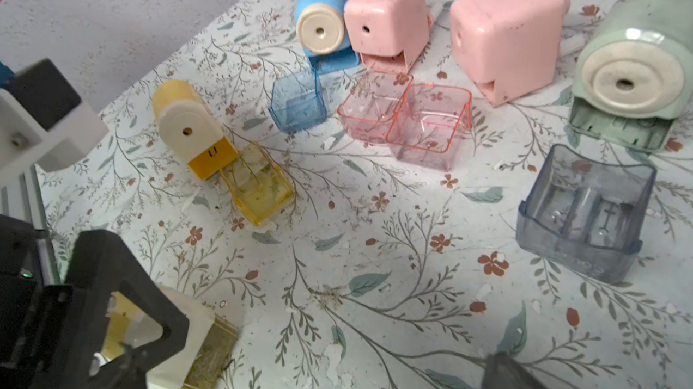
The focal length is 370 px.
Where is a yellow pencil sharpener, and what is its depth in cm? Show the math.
Pixel: (189, 128)
Endpoints: (166, 144), (211, 114)
Apparent span = sqrt((211 - 166)^2 + (144 - 114)^2) = 54 px
Actual span ≈ 4.8 cm
Distance from the camera = focal length * actual span / apparent span = 370 * 4.8 / 54 = 32.9 cm
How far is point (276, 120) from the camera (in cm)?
37.8
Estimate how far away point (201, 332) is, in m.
0.242
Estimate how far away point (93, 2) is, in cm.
57.0
